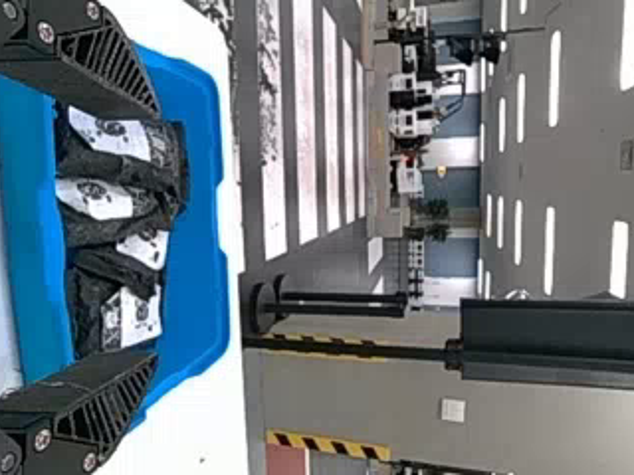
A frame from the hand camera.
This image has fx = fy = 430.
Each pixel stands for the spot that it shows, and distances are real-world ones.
Operator: Can you measure pixel x=371, y=179 to pixel x=323, y=335? Tell me briefly.
Robot: Around 15.7 ft.
Operator: Along the viewing direction, how far away is pixel x=559, y=143? Answer in a sentence.
Robot: The camera is 18.4 ft from pixel x=559, y=143.
Operator: I want to know how far pixel x=20, y=115 is from the camera. Answer in a sentence.
Robot: It's 0.9 ft away.
Operator: Could you check which is nearer to the camera, pixel x=422, y=157 or pixel x=371, y=179? Answer in a sentence.
Robot: Pretty sure it's pixel x=371, y=179.
Operator: What's the distance to pixel x=317, y=173 from the camera position? Tell me briefly.
Robot: Estimated at 13.1 ft.
